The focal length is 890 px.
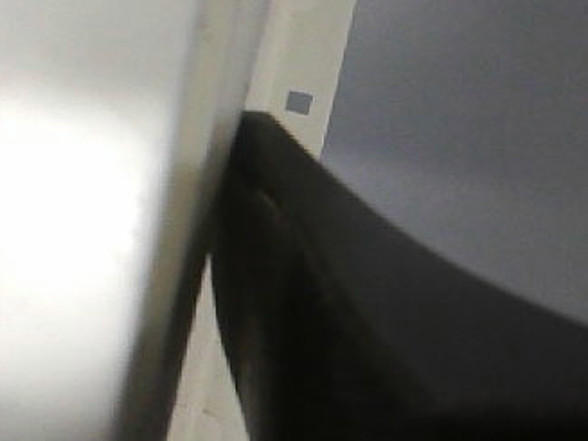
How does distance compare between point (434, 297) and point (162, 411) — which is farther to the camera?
point (162, 411)

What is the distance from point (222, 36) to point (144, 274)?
27 millimetres

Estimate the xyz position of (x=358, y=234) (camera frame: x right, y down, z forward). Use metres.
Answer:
(0.007, 0.001, 0.092)

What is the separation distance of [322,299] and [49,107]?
0.104ft

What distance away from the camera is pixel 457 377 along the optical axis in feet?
0.205

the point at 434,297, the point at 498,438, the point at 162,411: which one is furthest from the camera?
the point at 162,411

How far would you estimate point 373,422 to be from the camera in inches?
2.57

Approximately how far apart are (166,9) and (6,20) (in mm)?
15

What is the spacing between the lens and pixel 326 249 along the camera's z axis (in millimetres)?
88

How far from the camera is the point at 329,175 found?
109 mm

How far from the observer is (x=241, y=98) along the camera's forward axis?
0.404 feet

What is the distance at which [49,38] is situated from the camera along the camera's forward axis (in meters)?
0.083

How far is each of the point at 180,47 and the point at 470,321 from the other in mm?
36

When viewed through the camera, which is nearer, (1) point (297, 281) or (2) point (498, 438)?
(2) point (498, 438)

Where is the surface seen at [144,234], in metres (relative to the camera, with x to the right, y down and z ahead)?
(-0.015, 0.001, 0.087)

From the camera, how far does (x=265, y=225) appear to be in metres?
0.102

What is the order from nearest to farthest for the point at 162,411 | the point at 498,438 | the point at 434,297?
1. the point at 498,438
2. the point at 434,297
3. the point at 162,411

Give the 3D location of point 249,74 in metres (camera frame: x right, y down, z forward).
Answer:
(-0.007, -0.022, 0.132)

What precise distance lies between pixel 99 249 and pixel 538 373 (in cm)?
4.3

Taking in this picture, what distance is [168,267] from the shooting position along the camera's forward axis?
0.308 feet

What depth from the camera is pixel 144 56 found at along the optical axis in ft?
0.272

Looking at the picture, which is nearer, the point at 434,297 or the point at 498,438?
the point at 498,438

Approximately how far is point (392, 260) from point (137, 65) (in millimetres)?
31
